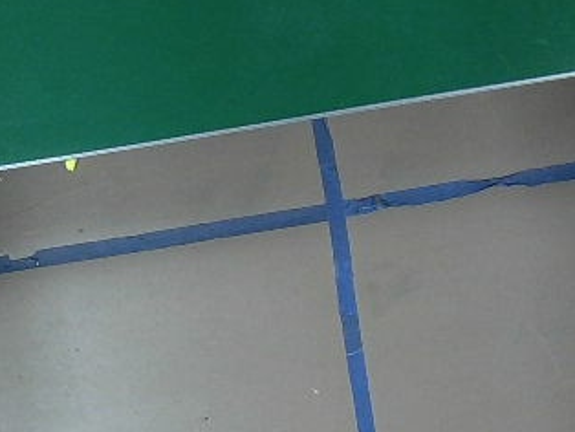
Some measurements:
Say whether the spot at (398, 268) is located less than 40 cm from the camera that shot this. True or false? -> false
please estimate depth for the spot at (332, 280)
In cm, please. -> 49.8 cm
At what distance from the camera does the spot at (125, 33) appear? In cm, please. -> 41.2 cm
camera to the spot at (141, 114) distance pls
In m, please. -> 0.412 m
